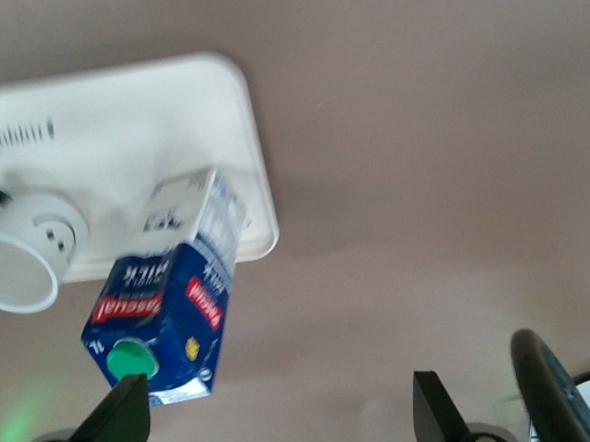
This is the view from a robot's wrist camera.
Q: How far should you strafe to line up with the green cap at 128,358?
1: 10.5 cm left
2: 10.5 cm right
A: 1
Q: The cup at 10,260 is on the left or the right of the end effector?
1: right
2: left
A: 2
Q: Distance the end effector must still advance to draw level with the cup at 10,260?
1: 72.7 cm
2: 27.5 cm
3: 118.2 cm
4: 44.8 cm
A: 2
Q: Project the fingertip-to-green cap at 128,358 vector onto the approach axis: how long is it?
1: 7.0 cm
2: 34.5 cm
3: 11.9 cm
4: 20.3 cm
A: 3
